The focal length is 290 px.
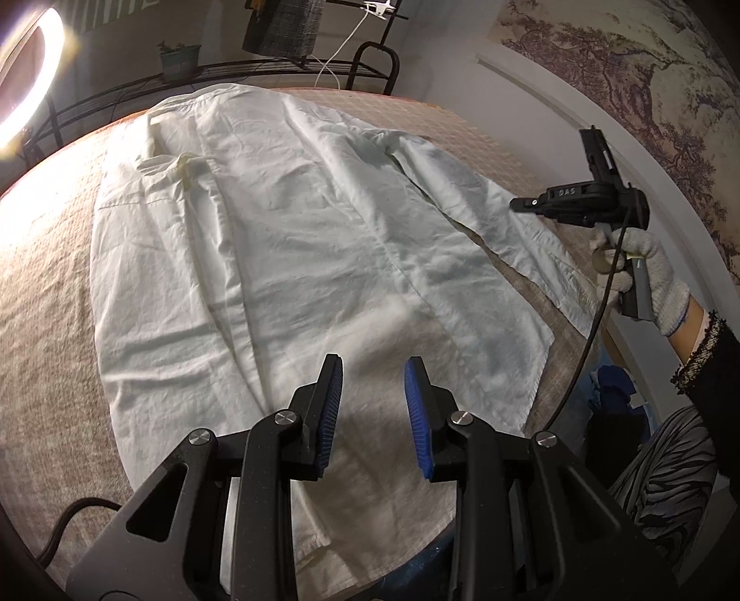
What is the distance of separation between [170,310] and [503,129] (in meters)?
1.31

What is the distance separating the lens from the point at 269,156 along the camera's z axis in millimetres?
275

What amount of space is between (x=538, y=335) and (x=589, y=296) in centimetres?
14.4

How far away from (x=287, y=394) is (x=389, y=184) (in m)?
0.24

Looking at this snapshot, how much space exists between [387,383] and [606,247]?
0.903 feet

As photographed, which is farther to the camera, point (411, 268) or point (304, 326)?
point (411, 268)

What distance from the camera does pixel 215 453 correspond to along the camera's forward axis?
0.213 ft

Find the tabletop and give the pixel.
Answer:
[42, 296]

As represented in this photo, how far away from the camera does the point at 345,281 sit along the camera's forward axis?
21.4cm

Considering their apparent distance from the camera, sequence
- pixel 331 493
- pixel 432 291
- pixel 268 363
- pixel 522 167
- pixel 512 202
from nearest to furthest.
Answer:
1. pixel 331 493
2. pixel 268 363
3. pixel 432 291
4. pixel 512 202
5. pixel 522 167

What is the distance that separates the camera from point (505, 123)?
96.5 cm

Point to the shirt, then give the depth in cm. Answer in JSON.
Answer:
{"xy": [278, 259], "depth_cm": 20.8}

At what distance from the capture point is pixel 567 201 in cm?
23.9

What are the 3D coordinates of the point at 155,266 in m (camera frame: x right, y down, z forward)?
(-0.164, -0.021, 0.171)

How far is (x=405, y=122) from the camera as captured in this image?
0.46 meters

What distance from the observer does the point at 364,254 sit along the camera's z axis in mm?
233

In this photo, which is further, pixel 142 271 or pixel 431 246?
pixel 431 246

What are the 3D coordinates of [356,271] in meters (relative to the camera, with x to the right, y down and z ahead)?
(-0.011, -0.018, 0.222)

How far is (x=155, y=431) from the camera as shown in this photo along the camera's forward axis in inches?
4.59
